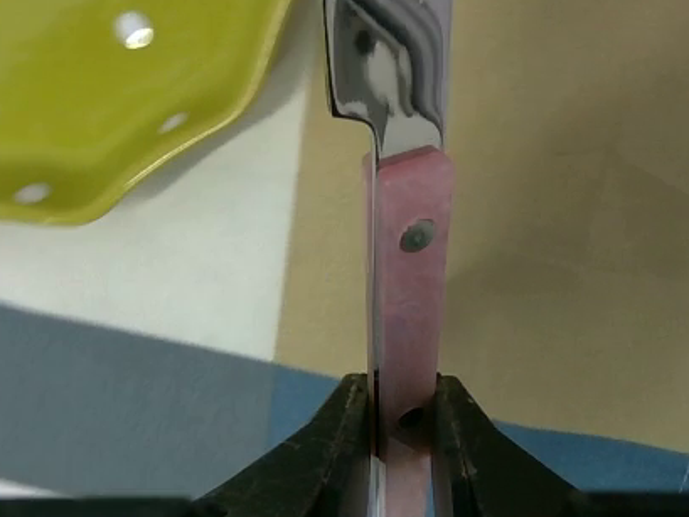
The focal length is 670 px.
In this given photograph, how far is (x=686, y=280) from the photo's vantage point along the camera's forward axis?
0.555 feet

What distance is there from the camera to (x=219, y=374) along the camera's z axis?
0.655ft

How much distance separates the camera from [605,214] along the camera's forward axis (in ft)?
0.551

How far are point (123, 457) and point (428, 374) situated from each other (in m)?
0.132

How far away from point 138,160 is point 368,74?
0.097 metres

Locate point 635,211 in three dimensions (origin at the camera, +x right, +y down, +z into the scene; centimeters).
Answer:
(7.5, -1.2, 16.6)

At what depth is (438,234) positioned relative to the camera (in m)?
0.104

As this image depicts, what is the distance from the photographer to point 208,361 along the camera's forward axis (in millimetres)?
199

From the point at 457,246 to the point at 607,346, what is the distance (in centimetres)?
5.1

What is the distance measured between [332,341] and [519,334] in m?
0.053

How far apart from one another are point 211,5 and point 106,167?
0.049 m

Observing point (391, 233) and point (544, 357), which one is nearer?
point (391, 233)

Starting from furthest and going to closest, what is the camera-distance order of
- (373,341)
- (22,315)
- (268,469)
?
(22,315), (373,341), (268,469)

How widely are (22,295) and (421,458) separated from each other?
13.2 centimetres

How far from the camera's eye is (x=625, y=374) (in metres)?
0.180

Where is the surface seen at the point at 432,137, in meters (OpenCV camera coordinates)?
(0.013, -0.018, 0.097)

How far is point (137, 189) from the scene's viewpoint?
187mm

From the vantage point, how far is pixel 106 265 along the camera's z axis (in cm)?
19.5

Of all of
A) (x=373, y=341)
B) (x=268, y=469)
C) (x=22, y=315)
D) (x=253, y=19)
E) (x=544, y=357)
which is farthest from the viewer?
(x=22, y=315)

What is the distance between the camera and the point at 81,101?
0.582 feet

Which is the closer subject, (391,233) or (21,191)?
(391,233)

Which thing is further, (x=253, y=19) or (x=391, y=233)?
(x=253, y=19)

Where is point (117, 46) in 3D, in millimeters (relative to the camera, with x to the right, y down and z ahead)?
(-56, -52, 172)
